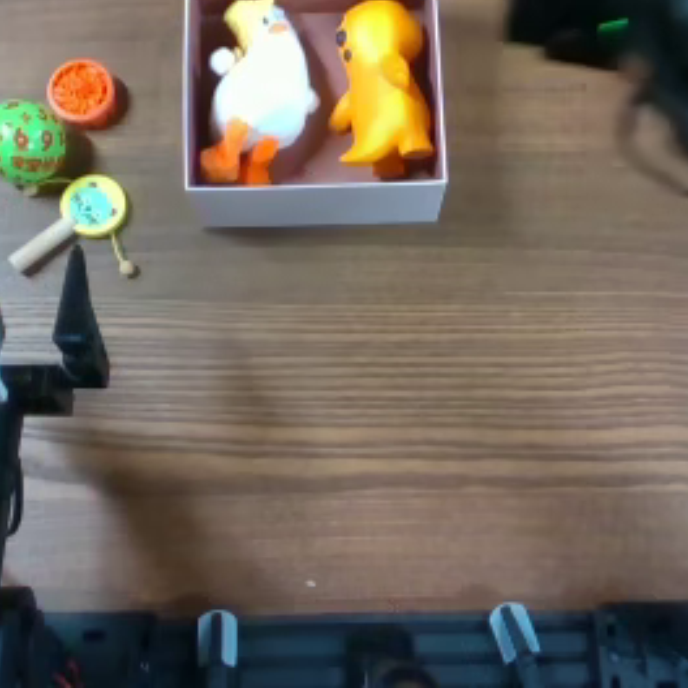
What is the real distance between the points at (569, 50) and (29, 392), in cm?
35.9
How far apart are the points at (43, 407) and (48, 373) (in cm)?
4.2
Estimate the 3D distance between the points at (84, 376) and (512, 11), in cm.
33.6
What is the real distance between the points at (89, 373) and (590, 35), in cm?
35.5
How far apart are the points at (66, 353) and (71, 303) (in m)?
0.029
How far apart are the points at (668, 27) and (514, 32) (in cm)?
14.5
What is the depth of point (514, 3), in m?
0.634
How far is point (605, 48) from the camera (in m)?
0.616
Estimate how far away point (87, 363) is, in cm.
70.7
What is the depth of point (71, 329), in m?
0.695
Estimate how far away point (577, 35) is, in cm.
61.3
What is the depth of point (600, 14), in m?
0.608
